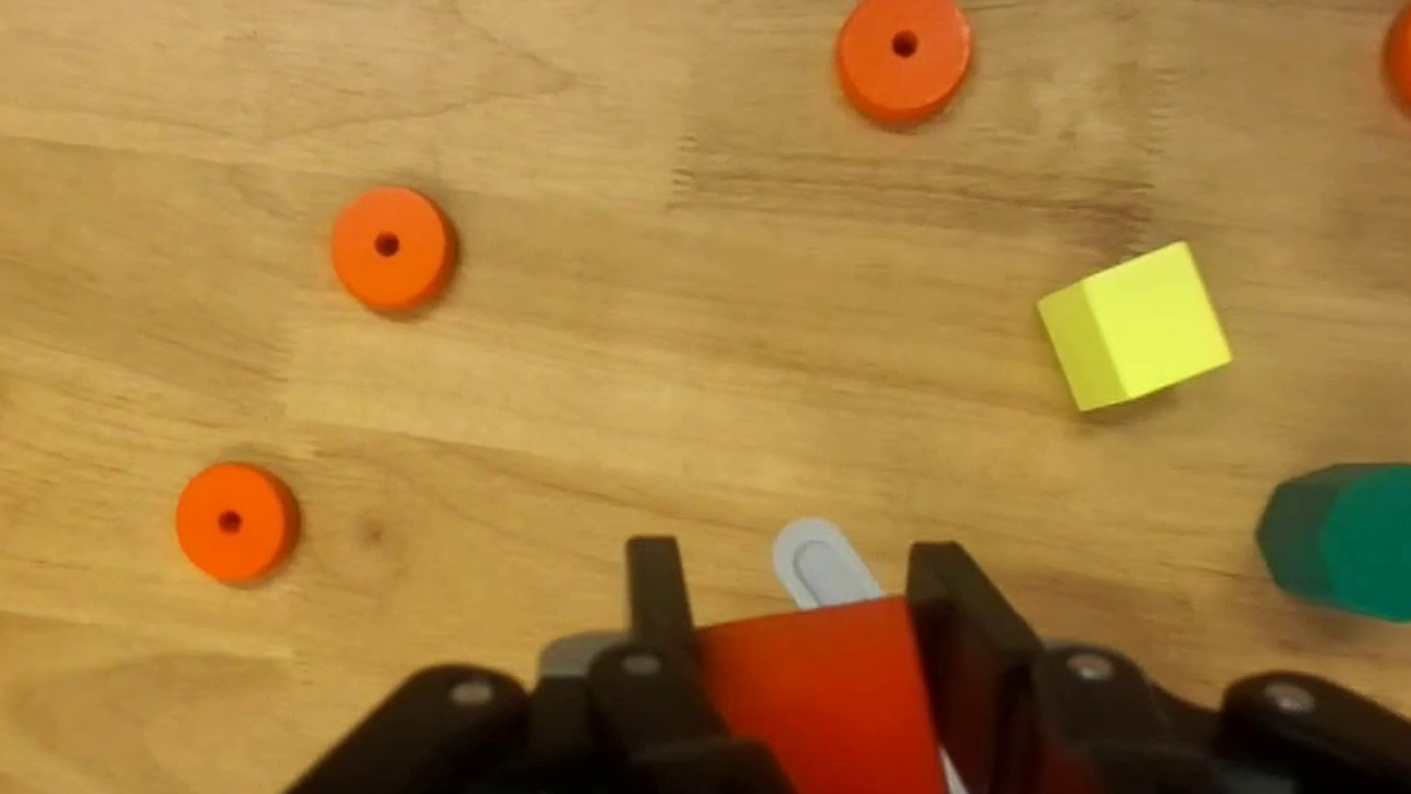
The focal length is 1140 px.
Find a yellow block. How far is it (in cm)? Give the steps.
Location: (1137, 335)
Edges: (1109, 268), (1158, 389)
Size in the image = sqrt((1158 - 1109)^2 + (389 - 268)^2) = 131 px
Physical size: about 3.4 cm
Depth = focal length * physical size / size in the image = 1140 * 3.4 / 131 = 29.6 cm
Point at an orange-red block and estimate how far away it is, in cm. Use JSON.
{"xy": [813, 669], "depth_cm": 15.0}
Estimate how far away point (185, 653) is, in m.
0.363
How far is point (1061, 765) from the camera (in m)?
0.108
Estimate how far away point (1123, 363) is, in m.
0.295
